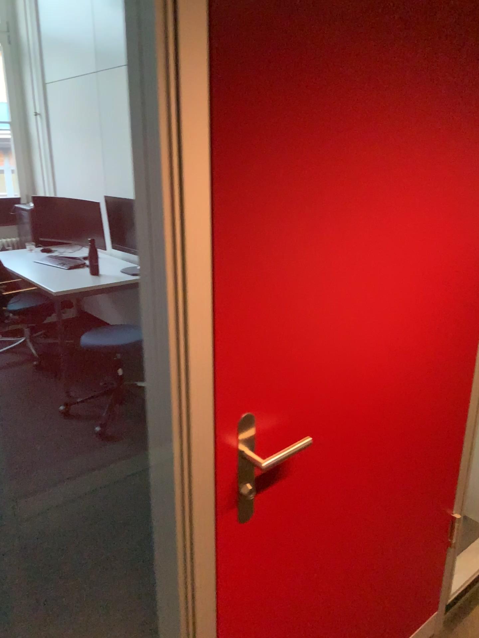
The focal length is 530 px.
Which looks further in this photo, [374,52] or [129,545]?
[129,545]

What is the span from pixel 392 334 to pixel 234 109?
669 mm

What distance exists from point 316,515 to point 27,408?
8.64 ft

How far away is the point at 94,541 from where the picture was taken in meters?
2.24

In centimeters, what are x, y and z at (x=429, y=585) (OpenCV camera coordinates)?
(63, 90, 174)

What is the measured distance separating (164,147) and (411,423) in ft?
3.34

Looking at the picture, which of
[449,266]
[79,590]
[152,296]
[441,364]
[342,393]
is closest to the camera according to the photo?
[152,296]

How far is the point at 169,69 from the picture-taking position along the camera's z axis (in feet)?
2.36

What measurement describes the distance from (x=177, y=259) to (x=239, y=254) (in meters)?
0.12

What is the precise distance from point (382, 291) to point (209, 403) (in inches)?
19.3

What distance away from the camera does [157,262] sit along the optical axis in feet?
2.63

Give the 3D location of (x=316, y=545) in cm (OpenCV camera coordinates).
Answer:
(18, 55, 123)

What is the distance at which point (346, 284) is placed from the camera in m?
1.08

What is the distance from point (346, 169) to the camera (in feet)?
3.27

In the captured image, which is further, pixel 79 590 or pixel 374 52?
pixel 79 590

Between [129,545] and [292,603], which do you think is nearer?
[292,603]

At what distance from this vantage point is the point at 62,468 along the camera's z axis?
107 inches

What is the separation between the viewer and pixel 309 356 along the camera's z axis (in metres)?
1.06

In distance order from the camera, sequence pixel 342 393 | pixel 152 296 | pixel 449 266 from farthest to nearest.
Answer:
pixel 449 266
pixel 342 393
pixel 152 296

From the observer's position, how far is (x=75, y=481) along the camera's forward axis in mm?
2633

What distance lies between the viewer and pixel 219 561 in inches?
40.5

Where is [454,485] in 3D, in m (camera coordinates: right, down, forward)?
(0.70, 0.57, 1.72)

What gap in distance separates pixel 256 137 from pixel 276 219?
0.47 feet
